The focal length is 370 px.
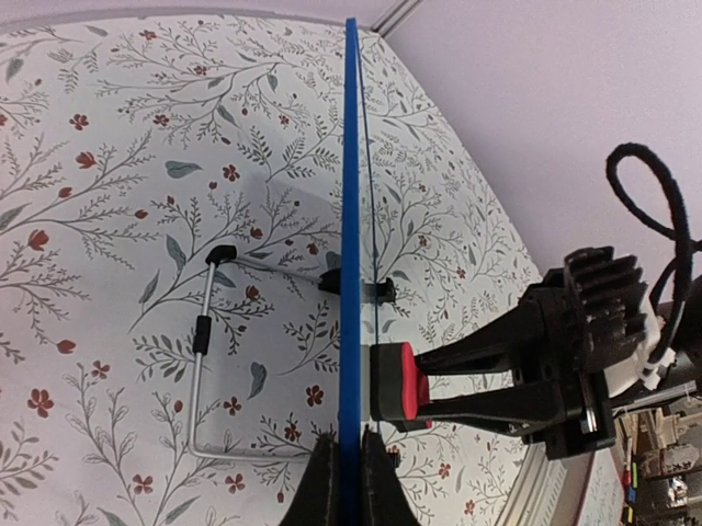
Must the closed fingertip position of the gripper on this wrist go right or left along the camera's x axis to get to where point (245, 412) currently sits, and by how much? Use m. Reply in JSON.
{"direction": "left", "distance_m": 0.072}

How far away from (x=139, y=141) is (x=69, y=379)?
0.191 m

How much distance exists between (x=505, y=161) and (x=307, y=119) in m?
0.443

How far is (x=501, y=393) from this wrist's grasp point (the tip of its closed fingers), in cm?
9.9

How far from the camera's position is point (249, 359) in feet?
0.845

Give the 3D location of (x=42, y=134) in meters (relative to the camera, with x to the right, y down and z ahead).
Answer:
(-0.234, -0.095, 0.210)

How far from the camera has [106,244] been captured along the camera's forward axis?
0.222 meters

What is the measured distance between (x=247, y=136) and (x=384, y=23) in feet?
1.755

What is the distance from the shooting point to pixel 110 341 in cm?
20.1

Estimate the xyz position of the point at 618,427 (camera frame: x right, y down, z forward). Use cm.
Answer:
(67.5, 42.4, 69.9)

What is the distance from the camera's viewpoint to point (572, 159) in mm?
589

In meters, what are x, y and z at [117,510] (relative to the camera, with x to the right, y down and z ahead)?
(-0.137, 0.151, 0.159)

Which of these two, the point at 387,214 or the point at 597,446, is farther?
the point at 387,214

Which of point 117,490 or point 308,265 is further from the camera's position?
point 308,265

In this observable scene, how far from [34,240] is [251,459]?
21.0cm

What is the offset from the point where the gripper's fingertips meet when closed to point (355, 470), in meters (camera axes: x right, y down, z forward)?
(0.002, 0.000, -0.013)

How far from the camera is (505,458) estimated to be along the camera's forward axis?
388 millimetres

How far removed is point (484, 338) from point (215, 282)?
0.190 m

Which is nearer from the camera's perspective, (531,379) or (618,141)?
(531,379)

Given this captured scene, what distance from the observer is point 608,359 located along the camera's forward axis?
0.111 meters

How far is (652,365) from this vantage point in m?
0.104

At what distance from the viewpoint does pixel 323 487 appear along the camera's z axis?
0.067 m

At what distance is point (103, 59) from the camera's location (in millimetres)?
265

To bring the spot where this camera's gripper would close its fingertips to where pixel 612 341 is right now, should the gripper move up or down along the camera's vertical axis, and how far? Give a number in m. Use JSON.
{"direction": "up", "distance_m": 0.026}

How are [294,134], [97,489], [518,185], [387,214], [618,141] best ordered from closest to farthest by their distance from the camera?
[97,489] < [294,134] < [387,214] < [618,141] < [518,185]

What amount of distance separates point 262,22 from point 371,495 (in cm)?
53.9

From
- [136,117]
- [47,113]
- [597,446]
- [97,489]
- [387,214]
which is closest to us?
[597,446]
